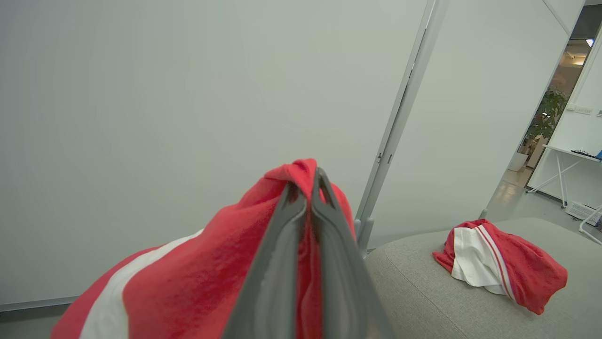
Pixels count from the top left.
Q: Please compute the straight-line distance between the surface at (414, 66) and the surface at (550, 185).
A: around 3748 millimeters
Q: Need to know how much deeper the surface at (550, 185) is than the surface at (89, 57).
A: around 2541 millimeters
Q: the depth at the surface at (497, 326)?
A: around 369 millimeters
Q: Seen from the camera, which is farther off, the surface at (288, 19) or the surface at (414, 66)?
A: the surface at (414, 66)
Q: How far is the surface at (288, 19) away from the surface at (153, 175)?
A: around 435 millimeters
